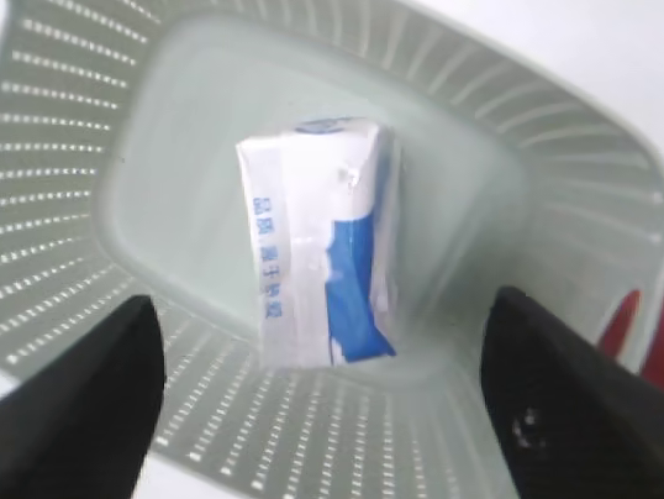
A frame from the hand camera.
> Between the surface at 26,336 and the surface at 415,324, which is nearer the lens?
The surface at 26,336 is closest.
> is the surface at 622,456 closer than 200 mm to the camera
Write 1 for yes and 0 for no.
1
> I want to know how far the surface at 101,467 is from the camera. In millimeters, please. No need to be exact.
It's about 94 mm away.
